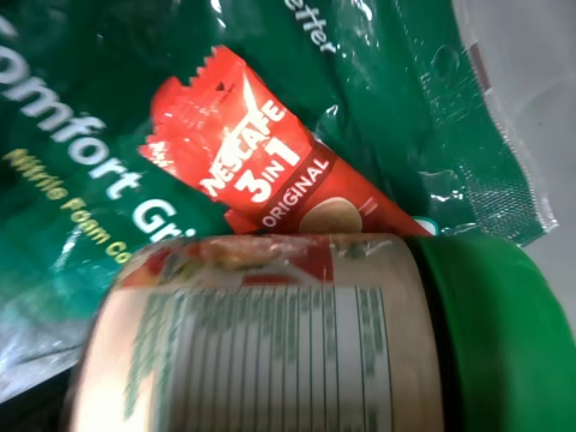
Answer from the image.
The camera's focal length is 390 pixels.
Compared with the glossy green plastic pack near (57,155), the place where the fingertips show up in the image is lower.
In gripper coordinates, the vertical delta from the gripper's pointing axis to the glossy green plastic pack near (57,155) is 4.6 centimeters up.
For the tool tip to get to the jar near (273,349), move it 1.0 centimeters left, 2.7 centimeters up and 2.6 centimeters back.
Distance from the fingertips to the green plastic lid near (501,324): 4.3 centimeters.
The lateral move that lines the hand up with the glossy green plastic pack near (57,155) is 6.5 centimeters left.
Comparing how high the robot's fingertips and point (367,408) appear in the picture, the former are higher.
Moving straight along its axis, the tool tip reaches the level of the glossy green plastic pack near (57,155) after 1.5 centimeters.
